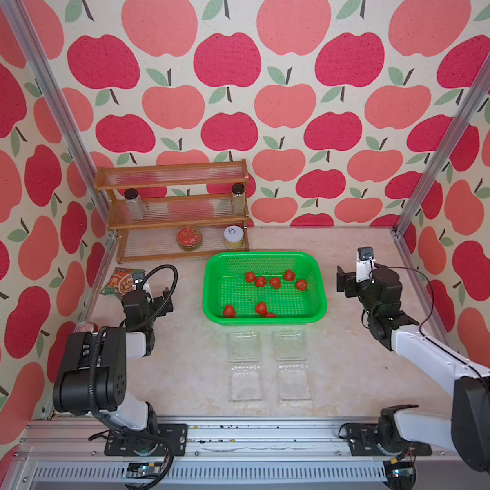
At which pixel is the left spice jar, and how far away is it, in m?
(132, 197), 0.983 m
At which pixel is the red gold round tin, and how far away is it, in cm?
(189, 237), 113.8 cm
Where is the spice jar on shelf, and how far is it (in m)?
(238, 194), 1.002 m
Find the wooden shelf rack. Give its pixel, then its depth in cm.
(157, 212), 116.8 cm
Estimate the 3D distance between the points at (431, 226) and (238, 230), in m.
0.698
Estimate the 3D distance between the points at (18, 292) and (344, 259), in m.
1.022
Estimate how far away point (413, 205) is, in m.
1.153
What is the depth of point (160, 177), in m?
1.077
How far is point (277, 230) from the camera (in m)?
1.237
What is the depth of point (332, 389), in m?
0.834
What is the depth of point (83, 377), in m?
0.459
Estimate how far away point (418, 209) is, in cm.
114.9
